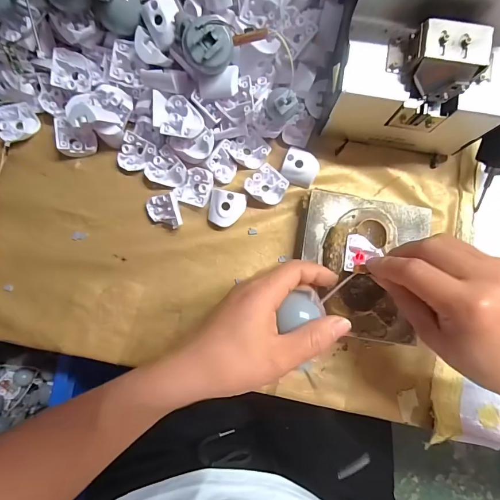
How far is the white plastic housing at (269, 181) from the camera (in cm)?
30.5
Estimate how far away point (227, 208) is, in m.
0.292
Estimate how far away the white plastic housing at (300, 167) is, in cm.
30.7
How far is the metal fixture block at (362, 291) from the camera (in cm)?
29.4
